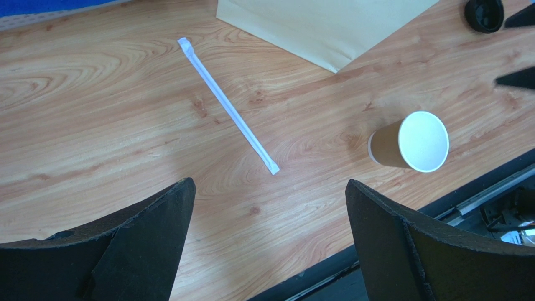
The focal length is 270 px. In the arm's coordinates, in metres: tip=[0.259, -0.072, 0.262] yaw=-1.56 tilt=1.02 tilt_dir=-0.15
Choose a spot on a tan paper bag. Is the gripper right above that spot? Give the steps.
Tan paper bag: at (327, 30)
Where the gripper would land: (225, 187)
Error right in the image ≈ 0.118 m
Error up in the image ≈ 0.207 m
Image right, in the arm's axes = (cos(yaw), sin(yaw)) = (cos(-1.56), sin(-1.56)) = (0.011, -1.000)
Image up, in the arm's axes = (-sin(yaw), cos(yaw)) = (1.000, 0.011)
Move = error right × image right + error up × image up = 0.118 × (0.011, -1.000) + 0.207 × (1.000, 0.011) = (0.208, -0.116) m
Goal = tip + move = (0.259, -0.072) + (0.208, -0.116) = (0.467, -0.188) m
Distance to move = √(0.208² + (-0.116)²) = 0.238 m
Lined up (within 0.02 m)? 0.238 ≥ 0.02, so no
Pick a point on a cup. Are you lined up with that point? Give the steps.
Cup: at (407, 144)
Where the gripper would land: (225, 187)
Error right in the image ≈ 0.248 m
Error up in the image ≈ 0.063 m
Image right, in the arm's axes = (cos(yaw), sin(yaw)) = (cos(-1.56), sin(-1.56)) = (0.011, -1.000)
Image up, in the arm's axes = (-sin(yaw), cos(yaw)) = (1.000, 0.011)
Move = error right × image right + error up × image up = 0.248 × (0.011, -1.000) + 0.063 × (1.000, 0.011) = (0.066, -0.247) m
Goal = tip + move = (0.259, -0.072) + (0.066, -0.247) = (0.325, -0.319) m
Distance to move = √(0.066² + (-0.247)²) = 0.256 m
Lined up (within 0.02 m)? 0.256 ≥ 0.02, so no
